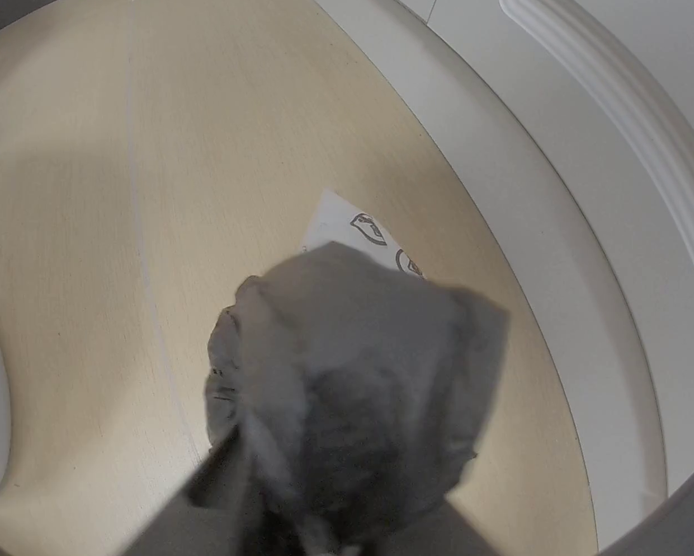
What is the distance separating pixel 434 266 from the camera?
0.217m

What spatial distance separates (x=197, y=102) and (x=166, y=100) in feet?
0.110

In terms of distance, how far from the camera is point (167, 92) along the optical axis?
0.214 metres

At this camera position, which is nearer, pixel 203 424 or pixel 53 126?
pixel 203 424

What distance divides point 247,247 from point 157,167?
10.6cm

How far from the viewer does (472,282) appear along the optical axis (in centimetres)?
22.1

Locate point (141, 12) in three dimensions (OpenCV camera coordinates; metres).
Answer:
(-0.288, -0.388, 0.250)

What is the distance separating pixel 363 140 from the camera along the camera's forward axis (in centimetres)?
23.9

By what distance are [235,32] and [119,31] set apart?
0.178 meters

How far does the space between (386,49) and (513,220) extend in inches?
8.12

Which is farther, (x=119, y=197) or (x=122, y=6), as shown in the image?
(x=122, y=6)

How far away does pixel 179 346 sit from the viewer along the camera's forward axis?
0.529ft

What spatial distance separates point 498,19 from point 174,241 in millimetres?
255

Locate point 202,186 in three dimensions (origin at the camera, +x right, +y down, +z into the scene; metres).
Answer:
(-0.108, -0.068, 0.195)

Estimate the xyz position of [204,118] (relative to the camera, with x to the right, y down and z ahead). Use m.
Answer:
(-0.123, -0.140, 0.213)

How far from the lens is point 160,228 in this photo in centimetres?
17.9

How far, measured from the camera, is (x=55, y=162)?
169mm

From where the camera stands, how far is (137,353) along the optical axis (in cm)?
15.4

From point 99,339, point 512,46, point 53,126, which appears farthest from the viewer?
point 53,126

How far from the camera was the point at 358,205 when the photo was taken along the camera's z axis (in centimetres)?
21.8

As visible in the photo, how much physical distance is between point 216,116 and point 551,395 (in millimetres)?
370

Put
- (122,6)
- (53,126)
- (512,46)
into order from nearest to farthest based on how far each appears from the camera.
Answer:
(512,46) → (53,126) → (122,6)
